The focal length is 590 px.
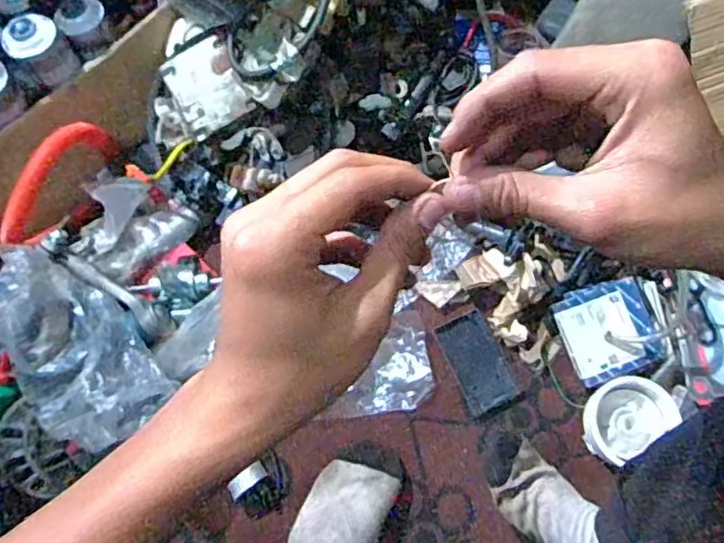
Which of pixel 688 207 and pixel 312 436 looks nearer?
pixel 688 207

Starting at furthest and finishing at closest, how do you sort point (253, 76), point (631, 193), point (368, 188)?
1. point (253, 76)
2. point (368, 188)
3. point (631, 193)

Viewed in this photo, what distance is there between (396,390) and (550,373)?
197 mm

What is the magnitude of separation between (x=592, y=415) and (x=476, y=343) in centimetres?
16.3

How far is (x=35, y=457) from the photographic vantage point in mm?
691

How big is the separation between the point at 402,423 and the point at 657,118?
0.602 meters

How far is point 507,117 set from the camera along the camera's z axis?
0.226 meters

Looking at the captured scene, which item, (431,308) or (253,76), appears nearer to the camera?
(253,76)

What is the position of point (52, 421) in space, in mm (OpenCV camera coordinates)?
(-317, 153, 638)

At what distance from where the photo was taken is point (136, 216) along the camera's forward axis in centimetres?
80.9

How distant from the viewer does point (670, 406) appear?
686 millimetres

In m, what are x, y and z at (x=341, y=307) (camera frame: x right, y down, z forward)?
(-0.007, 0.014, 0.228)

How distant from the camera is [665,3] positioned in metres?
0.660

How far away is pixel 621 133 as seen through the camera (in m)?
0.210

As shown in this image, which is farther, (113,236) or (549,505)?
(113,236)

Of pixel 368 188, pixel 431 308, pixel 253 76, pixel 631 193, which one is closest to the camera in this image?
pixel 631 193

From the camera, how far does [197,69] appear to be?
76.2cm

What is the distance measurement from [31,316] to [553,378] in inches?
23.66

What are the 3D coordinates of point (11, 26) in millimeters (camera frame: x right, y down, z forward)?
(-406, -284, 700)

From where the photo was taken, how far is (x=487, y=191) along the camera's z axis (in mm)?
231

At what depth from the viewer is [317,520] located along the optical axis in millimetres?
680

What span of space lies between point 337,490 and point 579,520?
0.874ft

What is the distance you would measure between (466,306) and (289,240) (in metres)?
0.586
